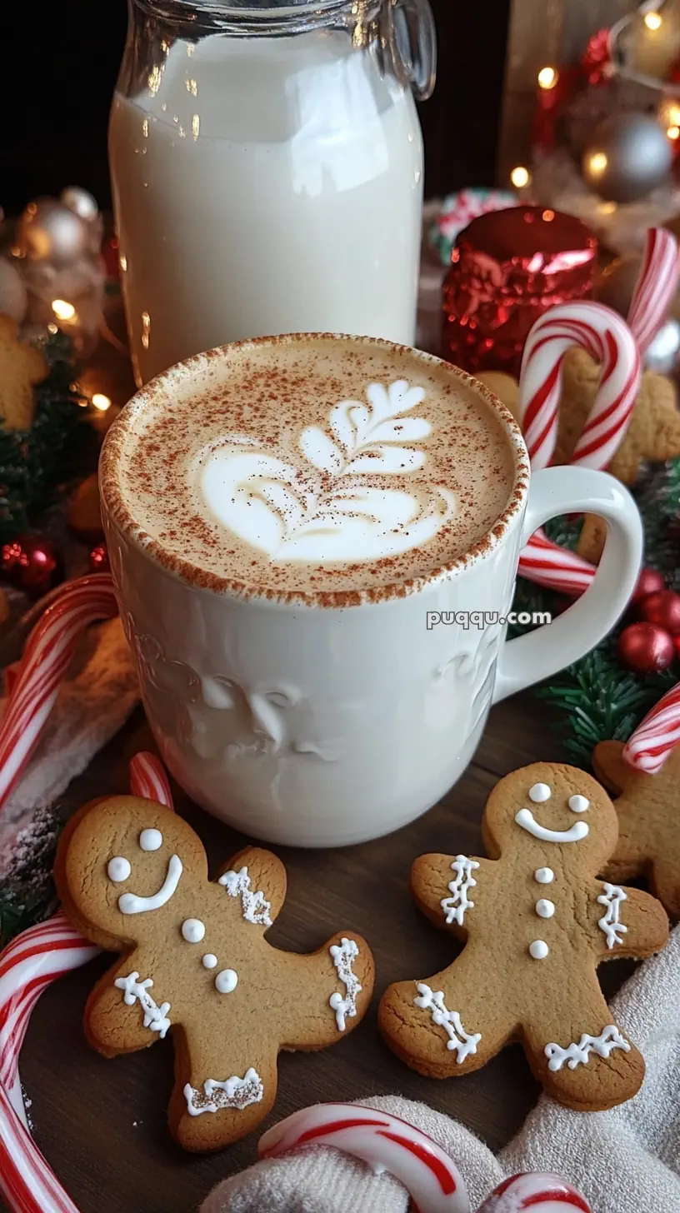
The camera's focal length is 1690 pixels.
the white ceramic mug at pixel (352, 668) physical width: 4.7 in.
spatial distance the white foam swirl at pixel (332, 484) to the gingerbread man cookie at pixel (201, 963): 4.6 in.
